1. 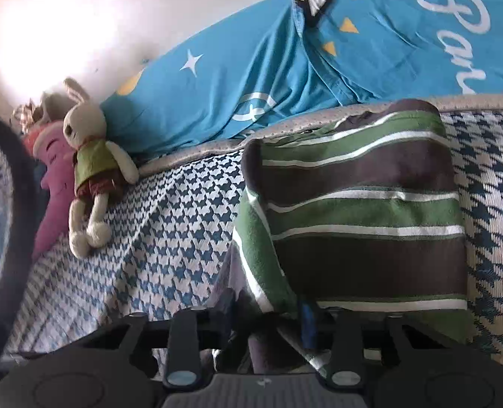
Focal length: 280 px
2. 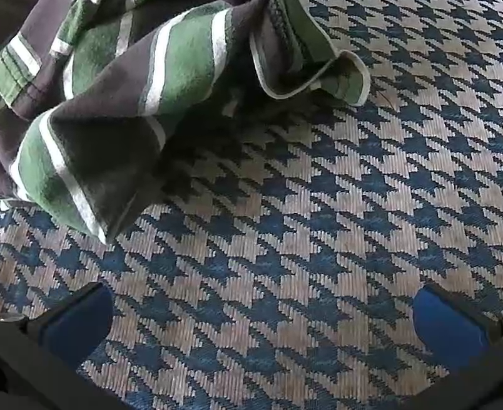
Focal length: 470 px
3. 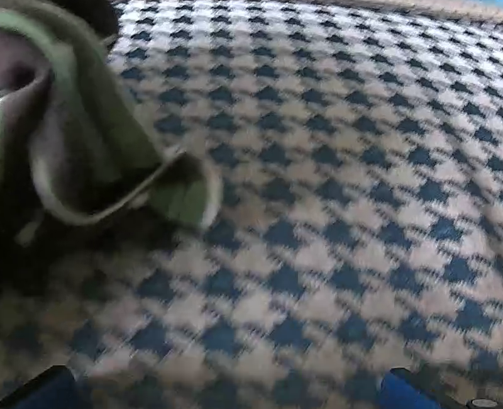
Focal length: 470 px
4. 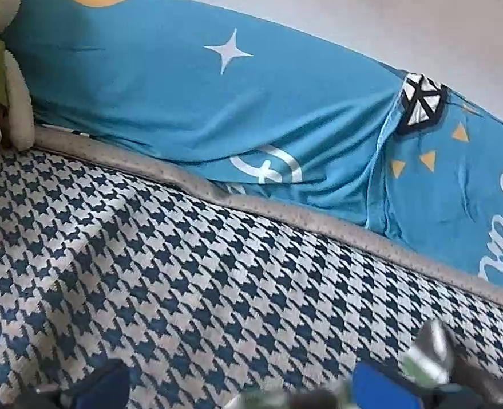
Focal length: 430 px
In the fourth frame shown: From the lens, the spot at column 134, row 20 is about 41.6 cm away.
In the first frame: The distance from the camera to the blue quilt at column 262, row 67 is 31.8 cm.
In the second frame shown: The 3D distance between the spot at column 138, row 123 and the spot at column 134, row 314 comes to 8.7 cm.
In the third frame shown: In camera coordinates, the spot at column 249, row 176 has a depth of 24.2 cm.
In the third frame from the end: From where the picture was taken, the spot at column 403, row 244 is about 21.5 cm away.
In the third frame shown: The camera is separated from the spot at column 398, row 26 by 34.7 cm.
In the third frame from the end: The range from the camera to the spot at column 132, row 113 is 20.1 cm.
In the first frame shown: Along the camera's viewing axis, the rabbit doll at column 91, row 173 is 43.1 cm out.
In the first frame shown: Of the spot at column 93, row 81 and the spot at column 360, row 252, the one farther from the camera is the spot at column 93, row 81.
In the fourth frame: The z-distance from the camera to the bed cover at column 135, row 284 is 29.7 cm.
